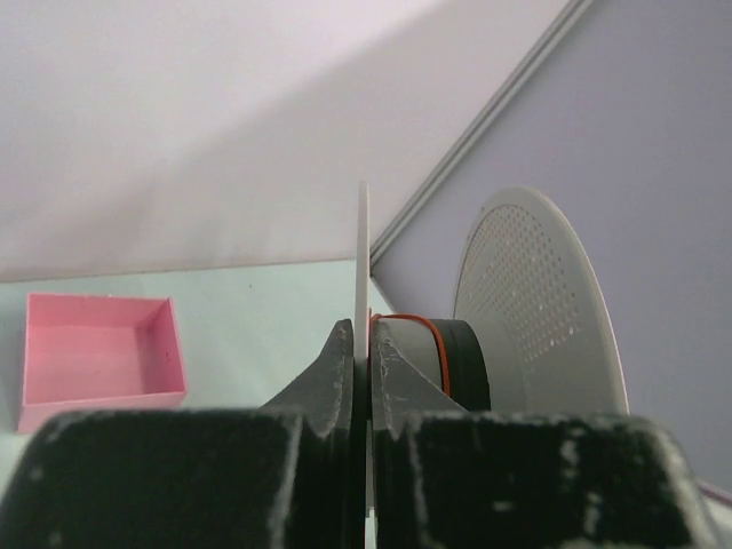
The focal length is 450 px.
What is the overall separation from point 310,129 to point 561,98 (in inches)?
18.58

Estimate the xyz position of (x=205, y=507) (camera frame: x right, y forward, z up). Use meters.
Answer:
(-0.011, 0.030, -0.016)

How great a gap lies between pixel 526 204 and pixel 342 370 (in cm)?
10.0

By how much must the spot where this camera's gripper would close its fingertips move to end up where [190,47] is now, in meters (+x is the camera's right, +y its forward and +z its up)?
(-0.196, 0.337, 0.271)

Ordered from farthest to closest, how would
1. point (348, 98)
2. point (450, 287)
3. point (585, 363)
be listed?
1. point (450, 287)
2. point (348, 98)
3. point (585, 363)

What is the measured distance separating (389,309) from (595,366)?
928 mm

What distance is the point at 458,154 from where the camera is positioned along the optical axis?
0.946m

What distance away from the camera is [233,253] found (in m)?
0.828

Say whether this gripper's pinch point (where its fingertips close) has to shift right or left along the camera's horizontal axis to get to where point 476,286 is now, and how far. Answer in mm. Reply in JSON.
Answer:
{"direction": "right", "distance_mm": 52}

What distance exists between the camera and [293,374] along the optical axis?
0.763 metres

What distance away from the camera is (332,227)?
37.03 inches

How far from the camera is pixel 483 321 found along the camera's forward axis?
0.192 meters

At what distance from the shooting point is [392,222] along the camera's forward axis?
107.0 cm

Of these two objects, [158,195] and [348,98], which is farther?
[348,98]

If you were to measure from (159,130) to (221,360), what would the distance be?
1.145 ft

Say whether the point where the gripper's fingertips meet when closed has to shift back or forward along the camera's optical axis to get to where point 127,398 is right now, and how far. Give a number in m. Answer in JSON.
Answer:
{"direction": "forward", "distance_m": 0.365}

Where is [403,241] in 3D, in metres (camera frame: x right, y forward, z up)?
(0.081, 1.089, 0.088)

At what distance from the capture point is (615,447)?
33mm

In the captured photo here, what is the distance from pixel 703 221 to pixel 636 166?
0.135 meters

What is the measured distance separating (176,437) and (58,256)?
71.7 centimetres

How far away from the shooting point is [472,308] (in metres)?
0.213

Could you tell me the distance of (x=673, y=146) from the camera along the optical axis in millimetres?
707

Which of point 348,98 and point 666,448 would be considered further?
point 348,98

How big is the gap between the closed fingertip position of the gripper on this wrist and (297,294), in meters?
0.765

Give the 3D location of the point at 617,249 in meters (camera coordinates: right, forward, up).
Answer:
(0.432, 0.777, 0.049)

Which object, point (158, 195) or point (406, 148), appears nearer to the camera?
point (158, 195)

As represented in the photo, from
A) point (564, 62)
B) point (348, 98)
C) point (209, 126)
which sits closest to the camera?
point (209, 126)
